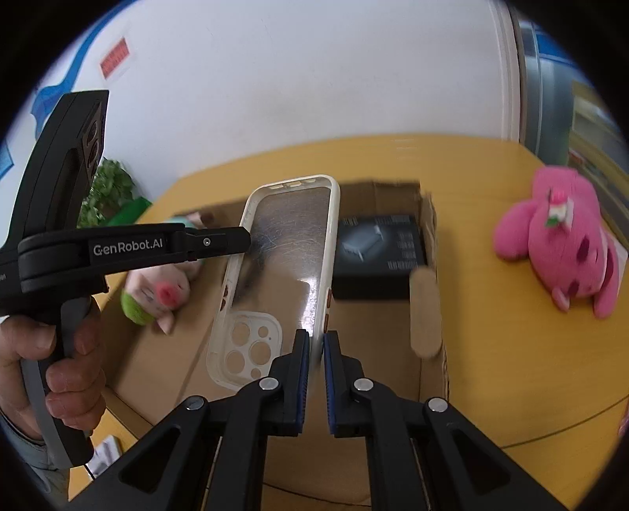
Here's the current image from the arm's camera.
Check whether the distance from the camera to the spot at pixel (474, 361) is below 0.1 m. No.
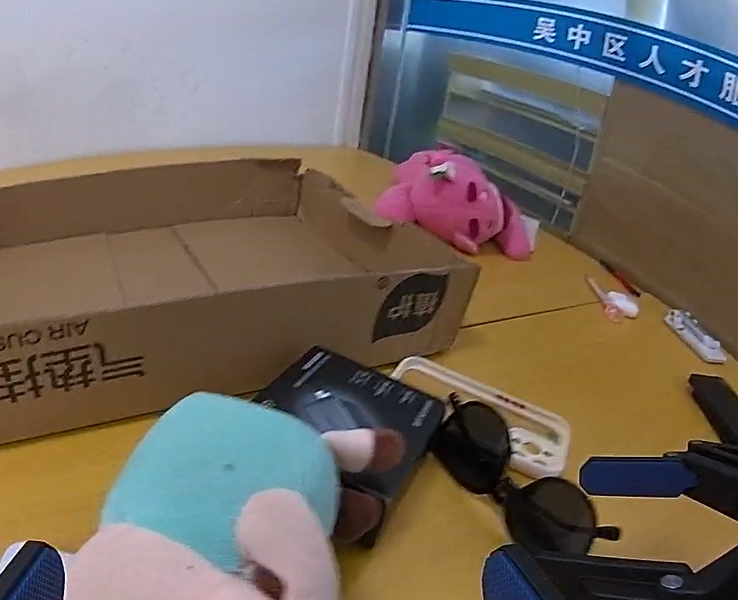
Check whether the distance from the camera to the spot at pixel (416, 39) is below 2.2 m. Yes.
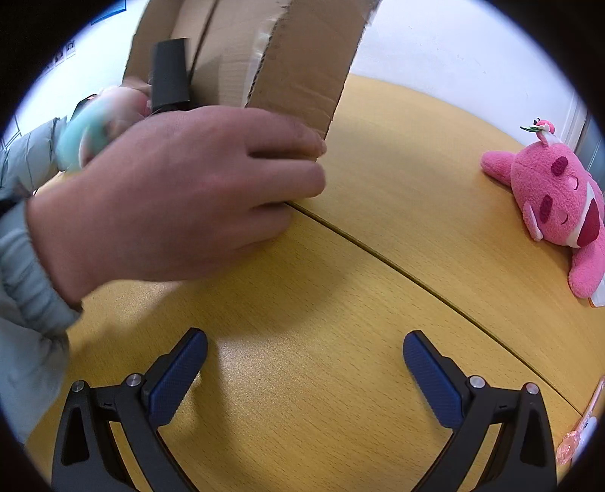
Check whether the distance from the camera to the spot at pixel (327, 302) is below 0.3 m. Yes.
